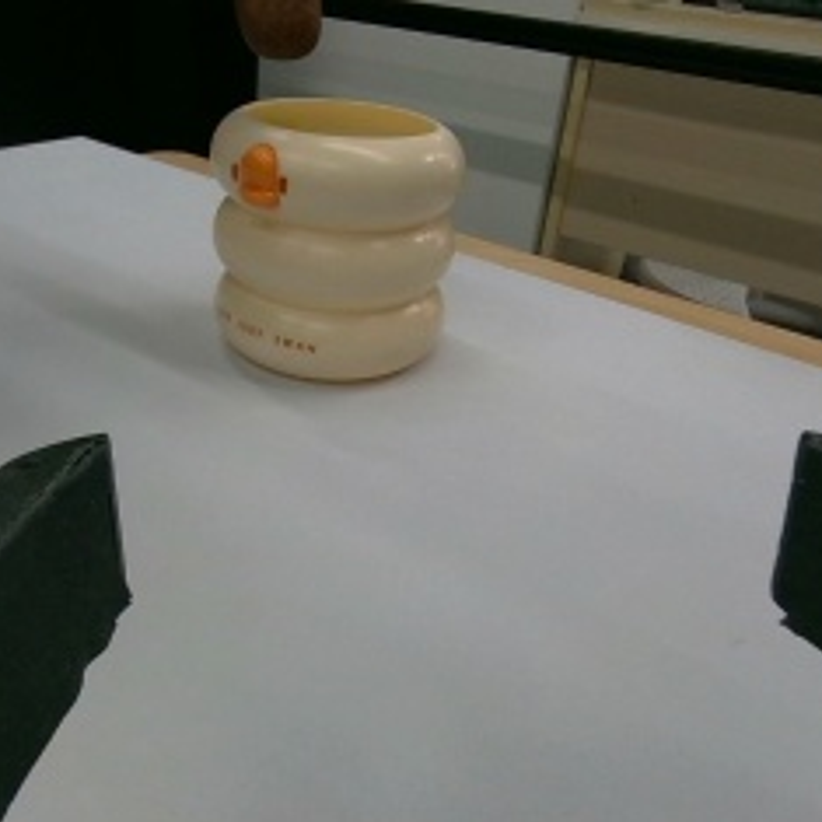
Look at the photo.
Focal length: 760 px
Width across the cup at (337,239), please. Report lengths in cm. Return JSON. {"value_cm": 9.7}
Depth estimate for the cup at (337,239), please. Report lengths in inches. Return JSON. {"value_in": 11.4}
